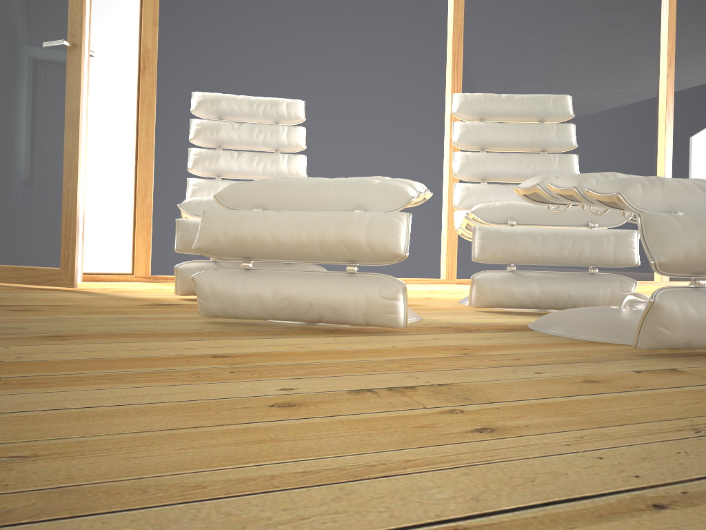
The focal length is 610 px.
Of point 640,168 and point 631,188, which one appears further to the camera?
point 640,168

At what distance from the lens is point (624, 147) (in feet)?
14.8

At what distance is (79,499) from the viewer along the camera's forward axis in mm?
483

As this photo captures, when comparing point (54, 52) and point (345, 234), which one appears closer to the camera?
point (345, 234)

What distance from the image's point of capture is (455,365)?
111cm

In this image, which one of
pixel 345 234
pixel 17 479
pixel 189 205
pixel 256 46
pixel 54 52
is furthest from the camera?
pixel 256 46

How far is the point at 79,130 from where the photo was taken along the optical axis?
249 centimetres

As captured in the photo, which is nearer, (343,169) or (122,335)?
(122,335)

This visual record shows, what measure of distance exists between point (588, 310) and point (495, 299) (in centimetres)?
48

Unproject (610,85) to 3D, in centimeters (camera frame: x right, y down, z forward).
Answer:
(188, -117, 445)

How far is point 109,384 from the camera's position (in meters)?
0.88

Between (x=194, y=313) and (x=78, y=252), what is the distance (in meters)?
0.96

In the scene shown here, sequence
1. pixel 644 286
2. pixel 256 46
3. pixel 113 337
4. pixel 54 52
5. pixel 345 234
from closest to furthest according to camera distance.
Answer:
pixel 113 337
pixel 345 234
pixel 54 52
pixel 256 46
pixel 644 286

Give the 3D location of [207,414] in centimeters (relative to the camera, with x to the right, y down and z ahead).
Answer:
(-18, 20, 74)

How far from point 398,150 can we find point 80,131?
1.92m

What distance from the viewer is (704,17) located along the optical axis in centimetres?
481

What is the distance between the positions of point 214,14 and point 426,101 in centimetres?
138

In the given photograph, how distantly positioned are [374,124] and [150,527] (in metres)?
3.45

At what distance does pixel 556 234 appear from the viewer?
6.81ft

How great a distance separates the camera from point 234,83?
3420 millimetres

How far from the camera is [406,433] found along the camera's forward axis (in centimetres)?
69

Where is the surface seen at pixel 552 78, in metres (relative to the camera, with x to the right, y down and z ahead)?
(1.39, -1.17, 4.25)

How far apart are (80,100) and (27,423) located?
211 centimetres
